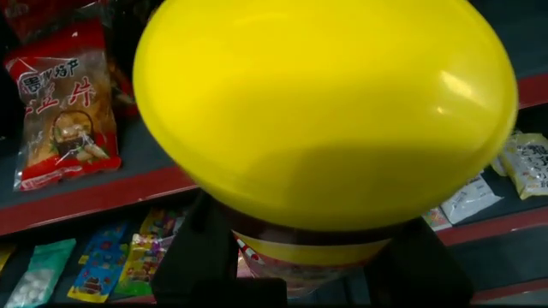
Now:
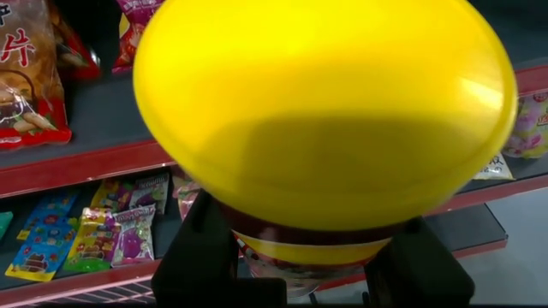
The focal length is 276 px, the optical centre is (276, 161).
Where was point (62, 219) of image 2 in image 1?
[115, 245]
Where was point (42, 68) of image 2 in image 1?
[100, 107]
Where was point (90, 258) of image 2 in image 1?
[137, 282]
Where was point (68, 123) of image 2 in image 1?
[119, 152]
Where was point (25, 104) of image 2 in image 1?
[86, 138]
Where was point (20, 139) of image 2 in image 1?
[81, 167]
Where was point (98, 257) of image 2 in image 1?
[145, 281]
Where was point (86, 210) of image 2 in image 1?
[135, 236]
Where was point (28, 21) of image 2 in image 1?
[91, 70]
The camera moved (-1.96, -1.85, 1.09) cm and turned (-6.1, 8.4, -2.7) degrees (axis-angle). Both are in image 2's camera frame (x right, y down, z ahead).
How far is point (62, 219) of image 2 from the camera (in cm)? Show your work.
Match in image 1: (115, 245)
Lens distortion: small
With the camera's turn undone = (115, 245) rotated by (6.1, -8.4, 2.7) degrees = (57, 212)
Shift in y = 212 - 219 = -7 px, too small to triangulate
Estimated depth ~ 77.8 cm
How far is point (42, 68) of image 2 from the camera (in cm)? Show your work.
Match in image 1: (100, 107)
Lens distortion: too large to triangulate
Estimated depth ~ 37.6 cm
